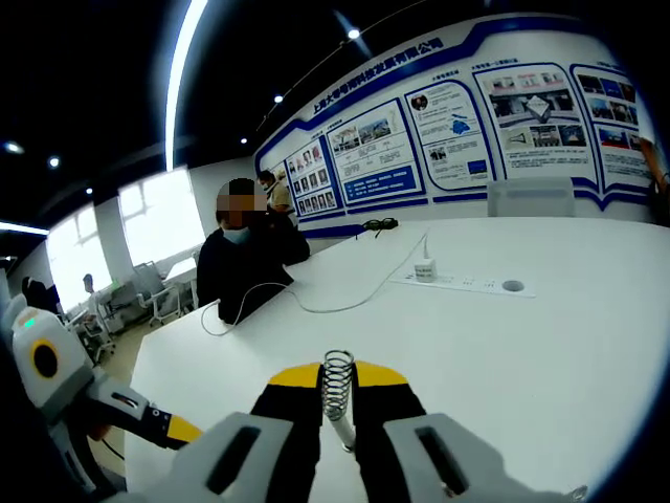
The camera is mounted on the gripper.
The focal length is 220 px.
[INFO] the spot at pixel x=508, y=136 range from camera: 121.8 centimetres
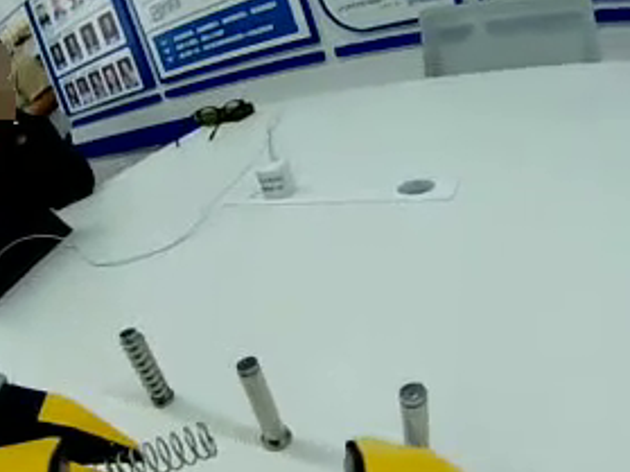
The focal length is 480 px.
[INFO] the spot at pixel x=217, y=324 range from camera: 36.3 centimetres
